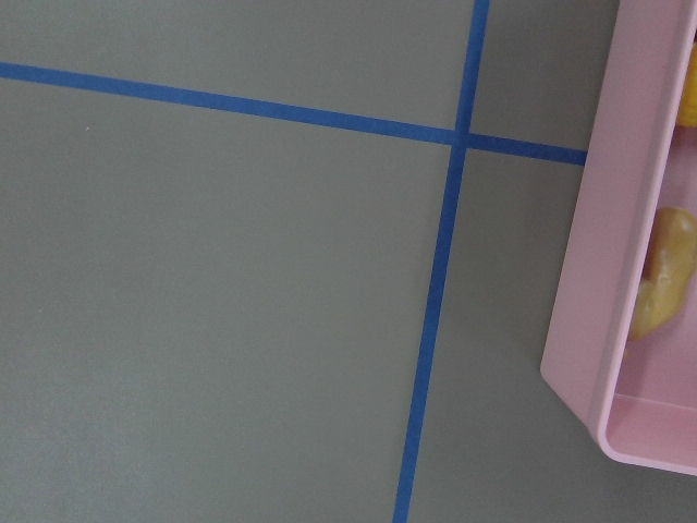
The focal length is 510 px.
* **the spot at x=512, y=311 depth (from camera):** 0.344 m.
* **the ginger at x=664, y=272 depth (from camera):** 0.312 m.
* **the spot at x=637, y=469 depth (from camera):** 0.351 m.
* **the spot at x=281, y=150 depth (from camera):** 0.338 m.
